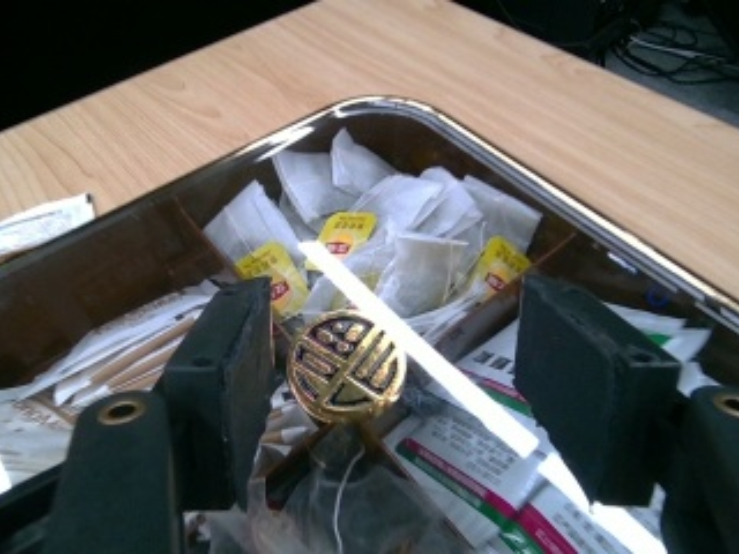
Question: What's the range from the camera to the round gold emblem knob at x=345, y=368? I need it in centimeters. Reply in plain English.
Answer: The round gold emblem knob at x=345, y=368 has a depth from the camera of 13.7 centimeters.

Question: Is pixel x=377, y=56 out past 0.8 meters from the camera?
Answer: no

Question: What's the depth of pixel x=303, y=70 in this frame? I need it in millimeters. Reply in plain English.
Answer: Along the camera's viewing axis, pixel x=303, y=70 is 385 millimeters out.

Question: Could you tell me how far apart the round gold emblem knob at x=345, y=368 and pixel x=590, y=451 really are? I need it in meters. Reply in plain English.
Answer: From the round gold emblem knob at x=345, y=368 to pixel x=590, y=451 it is 0.071 meters.

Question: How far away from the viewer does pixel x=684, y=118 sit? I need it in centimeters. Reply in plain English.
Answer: Measured from the camera, pixel x=684, y=118 is 34.8 centimeters away.

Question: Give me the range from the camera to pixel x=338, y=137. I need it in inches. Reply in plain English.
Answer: Pixel x=338, y=137 has a depth from the camera of 10.1 inches.

